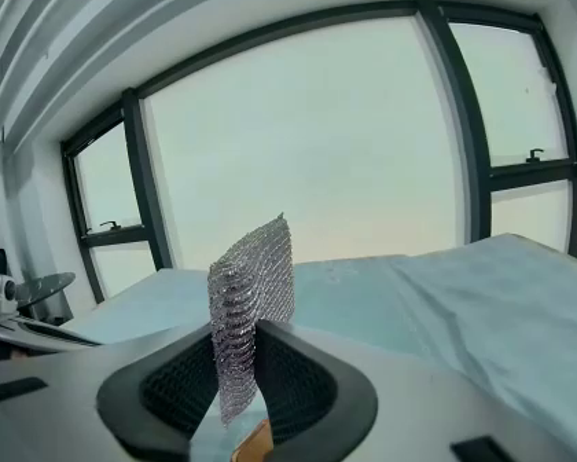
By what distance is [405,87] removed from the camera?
77.3 centimetres

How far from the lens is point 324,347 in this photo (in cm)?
7.7

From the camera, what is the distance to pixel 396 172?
873mm

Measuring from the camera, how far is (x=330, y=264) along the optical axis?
2.140ft

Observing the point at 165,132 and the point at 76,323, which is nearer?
the point at 76,323

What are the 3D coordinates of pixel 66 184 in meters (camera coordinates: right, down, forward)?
(-1.773, -0.366, 1.068)

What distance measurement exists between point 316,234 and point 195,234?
0.658 meters

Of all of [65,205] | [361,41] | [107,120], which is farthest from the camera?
[65,205]

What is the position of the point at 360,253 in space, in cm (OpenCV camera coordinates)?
(33.8, 10.6, 98.1)

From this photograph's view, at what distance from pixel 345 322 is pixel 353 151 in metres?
0.736

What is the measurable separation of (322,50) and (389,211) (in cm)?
78.4

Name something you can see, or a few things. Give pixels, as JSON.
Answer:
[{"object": "mesh scrubber", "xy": [252, 283]}]

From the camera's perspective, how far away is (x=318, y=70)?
0.805 meters

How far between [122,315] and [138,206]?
32.10 inches

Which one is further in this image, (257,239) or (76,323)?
(76,323)

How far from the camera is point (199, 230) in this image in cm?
108.1

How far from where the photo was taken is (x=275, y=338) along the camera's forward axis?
8.5 cm

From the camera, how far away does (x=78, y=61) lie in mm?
565
